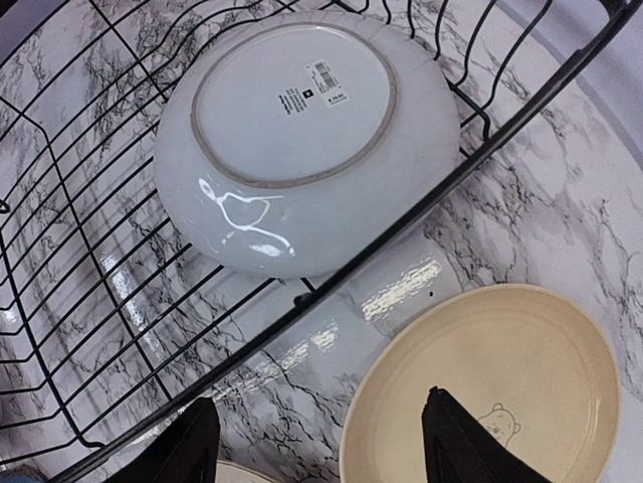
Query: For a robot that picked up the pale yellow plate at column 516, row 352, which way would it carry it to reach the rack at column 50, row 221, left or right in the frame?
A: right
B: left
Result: B: left
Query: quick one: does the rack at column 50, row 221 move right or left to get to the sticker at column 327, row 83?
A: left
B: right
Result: B: right
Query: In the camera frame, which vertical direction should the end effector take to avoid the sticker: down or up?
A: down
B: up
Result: A: down
